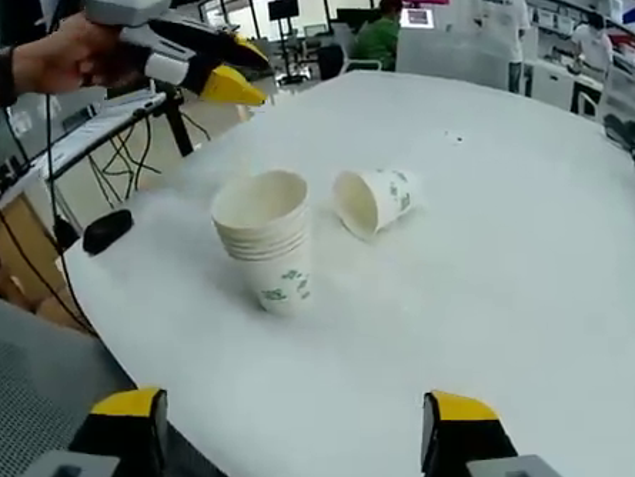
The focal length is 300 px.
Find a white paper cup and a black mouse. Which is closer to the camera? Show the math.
White paper cup: pixel (371, 197), depth ≈ 29.6 cm
Black mouse: pixel (106, 232), depth ≈ 40.7 cm
Compare the depths: 29.6 < 40.7
Closer: white paper cup
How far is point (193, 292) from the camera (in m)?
0.310
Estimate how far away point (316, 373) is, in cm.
22.4
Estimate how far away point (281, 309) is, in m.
0.267
